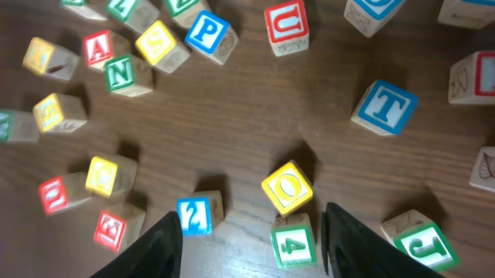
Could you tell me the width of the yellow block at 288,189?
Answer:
Somewhere near 3.1 cm.
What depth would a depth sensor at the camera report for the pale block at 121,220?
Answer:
About 22.7 cm.
